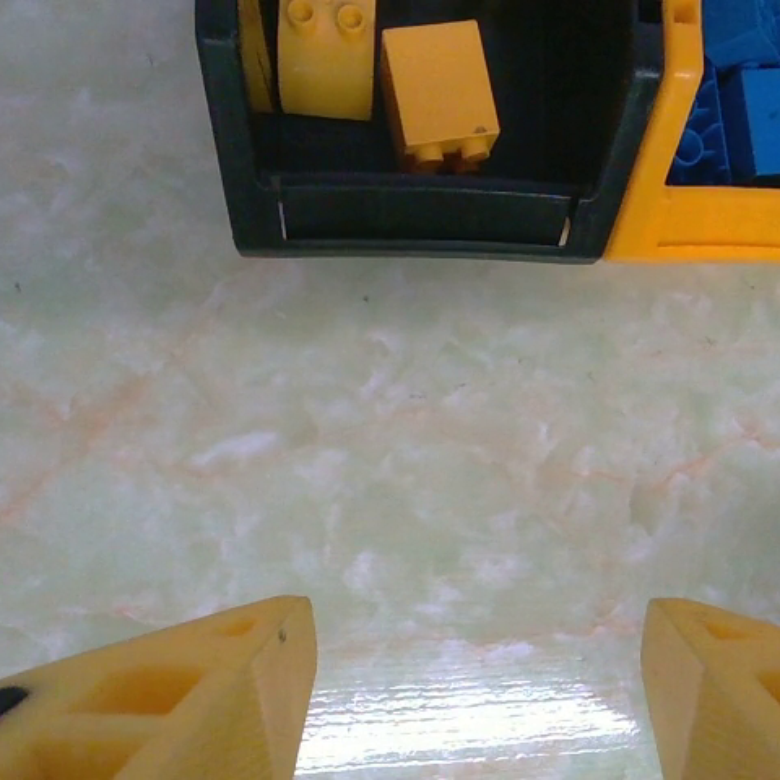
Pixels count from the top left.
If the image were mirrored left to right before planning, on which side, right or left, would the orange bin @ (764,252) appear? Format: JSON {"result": "left"}
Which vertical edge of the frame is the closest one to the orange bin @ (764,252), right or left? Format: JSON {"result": "right"}
